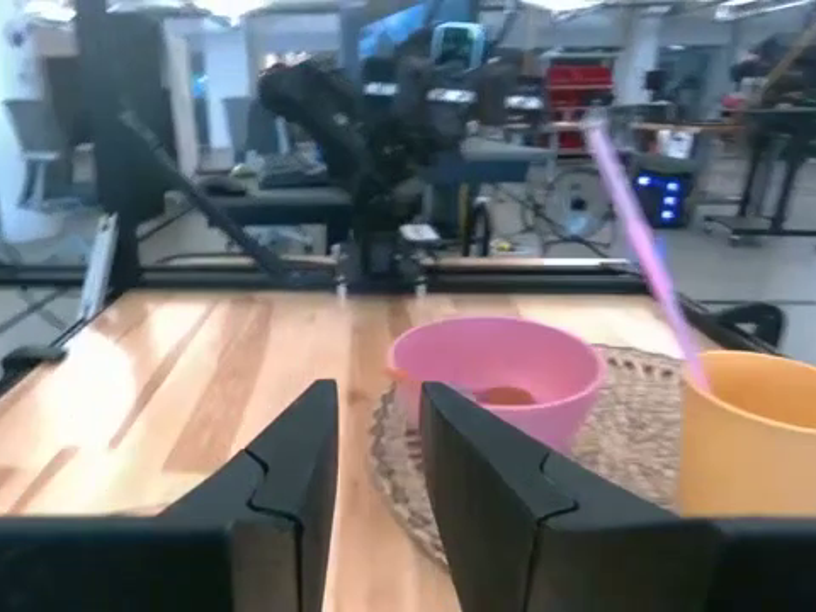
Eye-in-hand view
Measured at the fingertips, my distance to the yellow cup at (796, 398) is 31.5 cm.
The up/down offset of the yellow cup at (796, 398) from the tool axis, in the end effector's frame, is 9.8 cm down.
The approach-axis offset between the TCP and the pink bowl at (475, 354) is 32.9 cm.
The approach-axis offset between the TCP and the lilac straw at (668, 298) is 16.1 cm.
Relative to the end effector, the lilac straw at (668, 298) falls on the right.
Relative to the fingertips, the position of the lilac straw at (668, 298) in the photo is higher.
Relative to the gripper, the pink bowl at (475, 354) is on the right.
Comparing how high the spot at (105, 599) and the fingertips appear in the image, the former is lower.
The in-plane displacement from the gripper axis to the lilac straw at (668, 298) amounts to 15.8 cm right and 3.6 cm down.
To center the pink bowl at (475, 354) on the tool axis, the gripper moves 11.3 cm right and 14.7 cm down.
